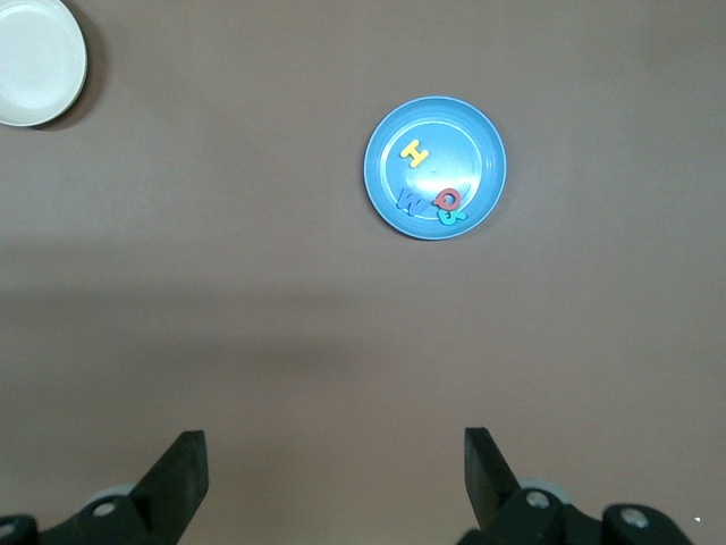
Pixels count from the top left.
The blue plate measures 196 mm across.
